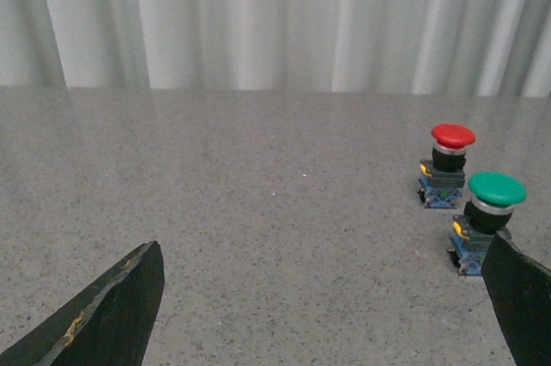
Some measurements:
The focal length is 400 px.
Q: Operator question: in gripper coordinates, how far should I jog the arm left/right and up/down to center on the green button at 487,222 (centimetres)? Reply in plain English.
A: It's 13.8 centimetres to the right and 10.4 centimetres down in the gripper's frame.
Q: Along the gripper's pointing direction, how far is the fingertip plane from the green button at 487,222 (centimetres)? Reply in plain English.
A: It's 14.4 centimetres.
